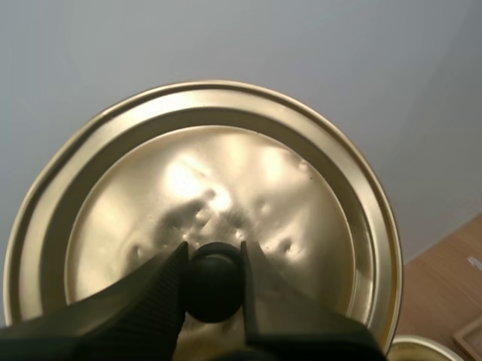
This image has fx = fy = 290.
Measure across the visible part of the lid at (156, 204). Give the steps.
Actual span ~ 16.0 cm
Edges: (27, 195), (394, 222)
Apparent span = sqrt((394 - 27)**2 + (222 - 195)**2) = 368 px
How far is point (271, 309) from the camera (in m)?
0.065
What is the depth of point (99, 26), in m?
0.285
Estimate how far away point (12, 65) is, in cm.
28.1
